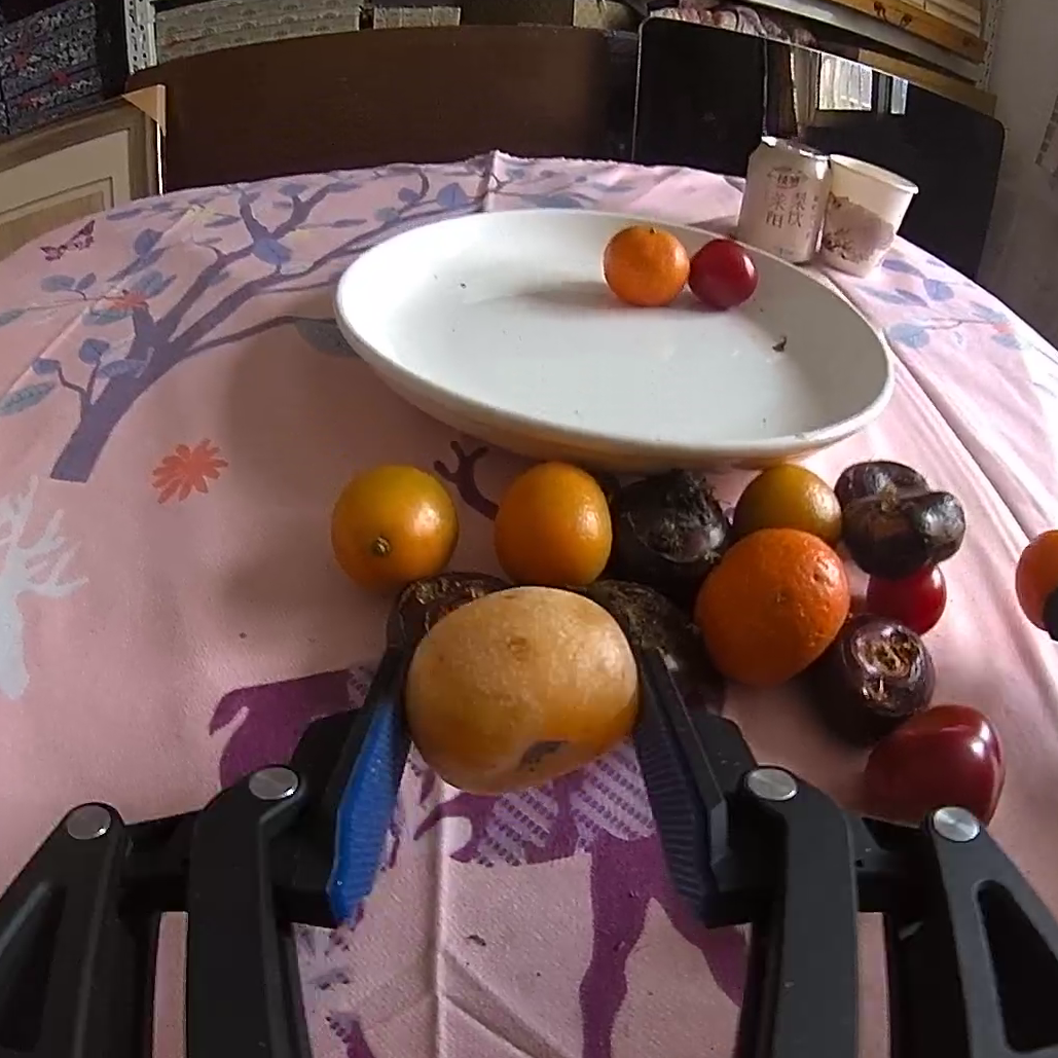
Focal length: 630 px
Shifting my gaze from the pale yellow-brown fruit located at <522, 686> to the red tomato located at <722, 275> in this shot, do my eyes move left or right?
right
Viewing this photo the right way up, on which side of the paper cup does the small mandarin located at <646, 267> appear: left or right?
left
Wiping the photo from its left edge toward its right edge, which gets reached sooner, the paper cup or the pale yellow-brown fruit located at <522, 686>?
the pale yellow-brown fruit
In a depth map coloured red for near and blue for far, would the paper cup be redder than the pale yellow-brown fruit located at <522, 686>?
no
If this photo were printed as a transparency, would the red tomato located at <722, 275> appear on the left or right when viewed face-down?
left
